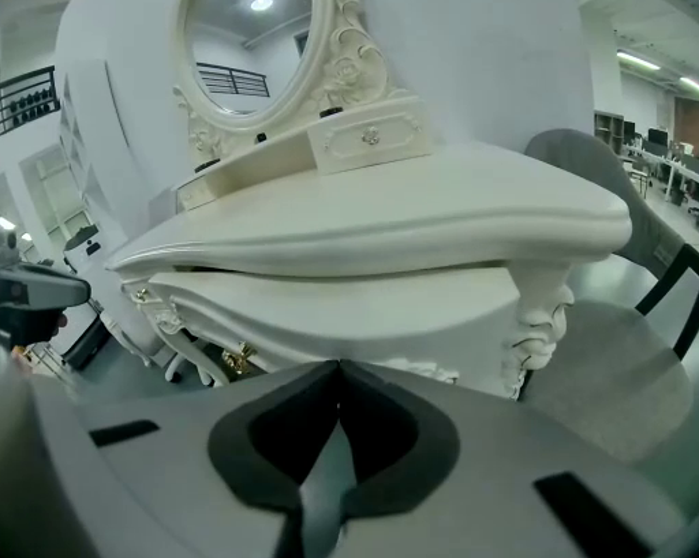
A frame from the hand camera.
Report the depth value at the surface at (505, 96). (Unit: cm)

28.3

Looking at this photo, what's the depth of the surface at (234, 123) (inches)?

17.3

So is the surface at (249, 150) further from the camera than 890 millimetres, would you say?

no

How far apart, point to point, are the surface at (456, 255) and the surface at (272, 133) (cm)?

55.7

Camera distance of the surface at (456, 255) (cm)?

10.7

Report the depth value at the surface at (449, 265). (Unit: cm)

11.9

